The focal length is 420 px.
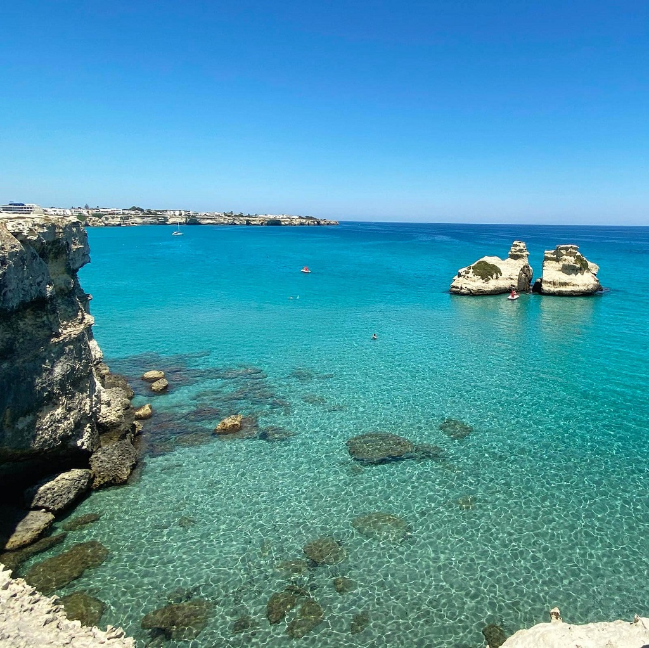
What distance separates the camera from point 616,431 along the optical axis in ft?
66.6

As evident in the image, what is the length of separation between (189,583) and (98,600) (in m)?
2.34

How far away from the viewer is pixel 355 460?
18.2 meters

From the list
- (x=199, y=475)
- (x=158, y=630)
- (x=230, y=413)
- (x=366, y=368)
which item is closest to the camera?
(x=158, y=630)

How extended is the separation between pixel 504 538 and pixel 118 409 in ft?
55.3

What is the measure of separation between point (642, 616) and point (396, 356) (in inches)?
837

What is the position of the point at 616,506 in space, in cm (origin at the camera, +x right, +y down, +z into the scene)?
(1054, 656, 1514)

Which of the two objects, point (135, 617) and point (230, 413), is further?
point (230, 413)

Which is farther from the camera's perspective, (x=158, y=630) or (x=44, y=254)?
(x=44, y=254)

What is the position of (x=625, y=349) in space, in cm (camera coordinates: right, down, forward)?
(2344, 200, 3275)

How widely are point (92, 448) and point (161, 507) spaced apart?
431 centimetres

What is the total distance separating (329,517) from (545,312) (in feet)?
133

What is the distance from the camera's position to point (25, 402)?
14.1 m

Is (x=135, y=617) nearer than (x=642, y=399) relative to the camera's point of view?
Yes

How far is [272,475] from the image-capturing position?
17.2m

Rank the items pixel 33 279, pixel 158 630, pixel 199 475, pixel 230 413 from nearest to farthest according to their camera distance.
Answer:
pixel 158 630 < pixel 33 279 < pixel 199 475 < pixel 230 413

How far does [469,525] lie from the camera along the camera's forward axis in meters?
14.4

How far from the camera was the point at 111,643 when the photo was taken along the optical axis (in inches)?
387

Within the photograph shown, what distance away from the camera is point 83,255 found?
19281 mm

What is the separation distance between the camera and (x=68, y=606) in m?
11.1

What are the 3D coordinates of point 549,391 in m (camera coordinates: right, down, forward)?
(13.34, 4.01, 24.95)

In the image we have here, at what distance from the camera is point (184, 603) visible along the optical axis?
11.4m

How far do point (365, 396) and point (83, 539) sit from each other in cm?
1502
